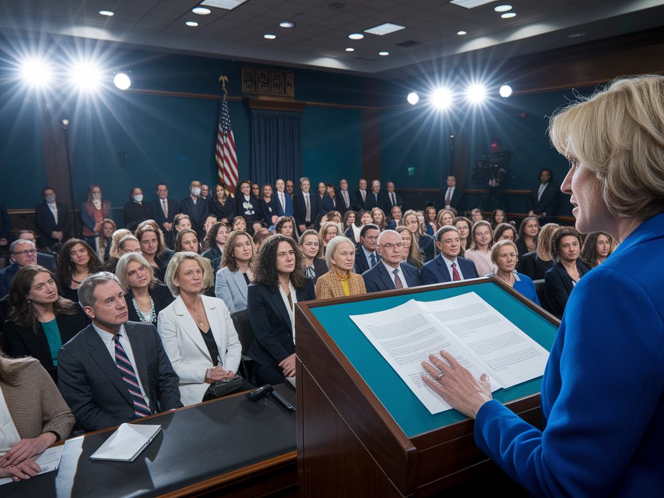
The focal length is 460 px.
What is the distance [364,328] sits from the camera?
1.01 metres

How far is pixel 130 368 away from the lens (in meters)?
2.21

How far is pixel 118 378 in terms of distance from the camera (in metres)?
2.13

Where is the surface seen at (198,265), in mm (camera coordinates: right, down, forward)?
(-880, 109, 3013)

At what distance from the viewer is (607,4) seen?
6.20 m

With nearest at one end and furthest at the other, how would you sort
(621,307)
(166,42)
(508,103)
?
(621,307)
(166,42)
(508,103)

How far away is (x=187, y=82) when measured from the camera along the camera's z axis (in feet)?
29.1

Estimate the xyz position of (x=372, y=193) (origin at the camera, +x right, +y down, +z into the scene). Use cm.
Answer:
(88, -121, 992)

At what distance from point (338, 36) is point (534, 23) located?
3115 mm

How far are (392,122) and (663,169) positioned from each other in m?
11.5

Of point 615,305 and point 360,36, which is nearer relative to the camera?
point 615,305

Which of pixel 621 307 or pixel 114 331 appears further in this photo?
pixel 114 331

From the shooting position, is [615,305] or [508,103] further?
[508,103]

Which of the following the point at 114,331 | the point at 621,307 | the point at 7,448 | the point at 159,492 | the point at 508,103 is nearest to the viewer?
the point at 621,307

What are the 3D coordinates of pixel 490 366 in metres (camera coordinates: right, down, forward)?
(0.34, 0.25, 0.98)

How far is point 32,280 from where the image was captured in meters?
2.81

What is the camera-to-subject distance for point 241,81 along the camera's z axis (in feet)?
30.8

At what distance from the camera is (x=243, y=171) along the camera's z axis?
9702 millimetres

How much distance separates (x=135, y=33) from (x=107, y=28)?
0.43m

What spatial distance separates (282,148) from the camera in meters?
9.86

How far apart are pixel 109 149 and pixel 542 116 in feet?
26.6

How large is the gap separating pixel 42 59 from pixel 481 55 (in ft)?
24.7

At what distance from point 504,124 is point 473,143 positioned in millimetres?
833
